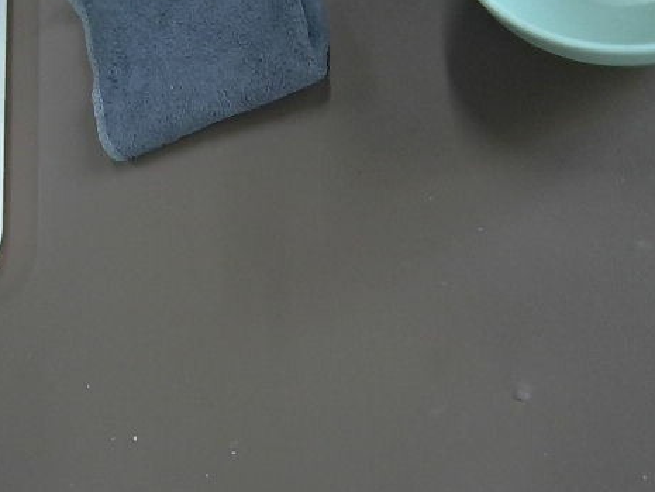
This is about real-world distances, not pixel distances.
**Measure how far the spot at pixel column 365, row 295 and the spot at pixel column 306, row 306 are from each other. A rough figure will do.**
3cm

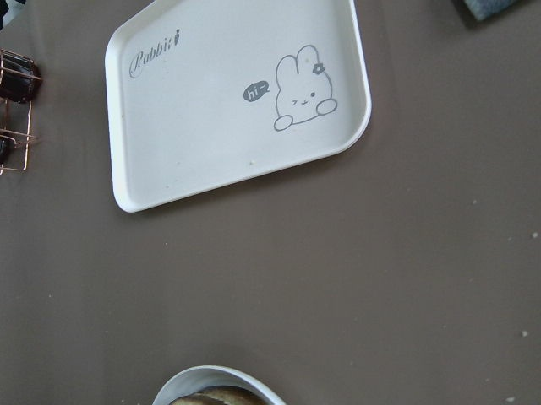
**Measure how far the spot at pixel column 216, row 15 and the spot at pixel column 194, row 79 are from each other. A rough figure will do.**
7cm

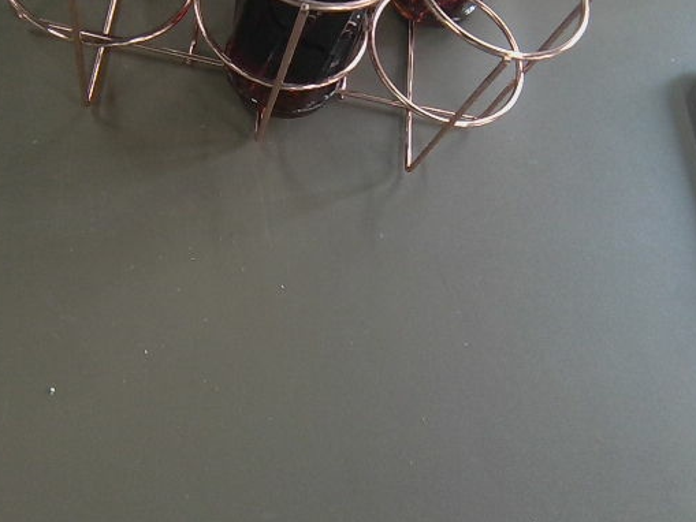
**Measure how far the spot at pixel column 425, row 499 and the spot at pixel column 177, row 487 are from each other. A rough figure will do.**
12cm

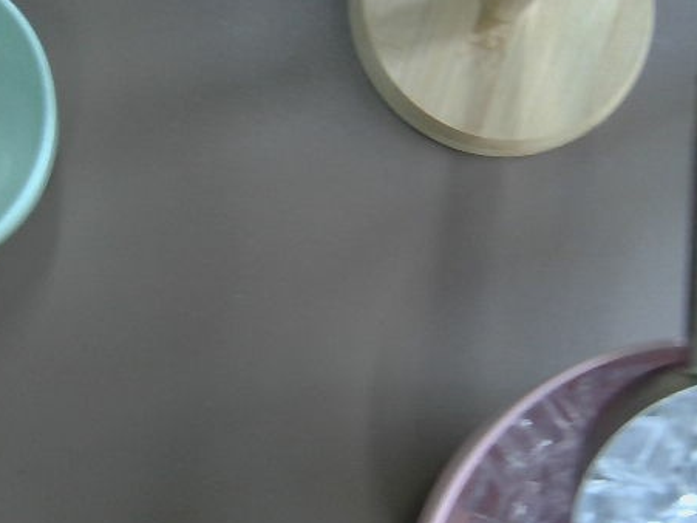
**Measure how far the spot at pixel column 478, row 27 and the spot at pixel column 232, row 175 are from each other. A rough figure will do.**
14cm

